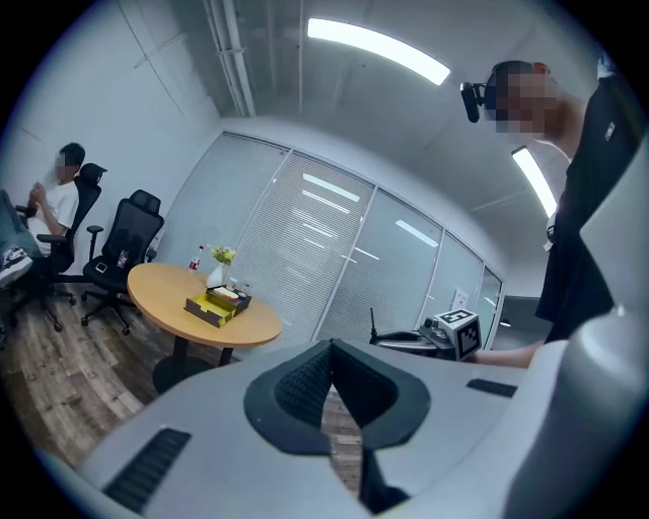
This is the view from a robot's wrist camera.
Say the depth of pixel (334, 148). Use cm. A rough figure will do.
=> About 167 cm.
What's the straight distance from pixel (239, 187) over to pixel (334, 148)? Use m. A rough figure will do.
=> About 1.23 m.
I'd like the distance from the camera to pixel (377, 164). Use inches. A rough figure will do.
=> About 68 in.
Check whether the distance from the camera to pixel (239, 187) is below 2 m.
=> Yes.
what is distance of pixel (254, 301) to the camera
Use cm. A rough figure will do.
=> About 118 cm.
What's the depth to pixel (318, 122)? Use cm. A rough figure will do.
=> About 167 cm.
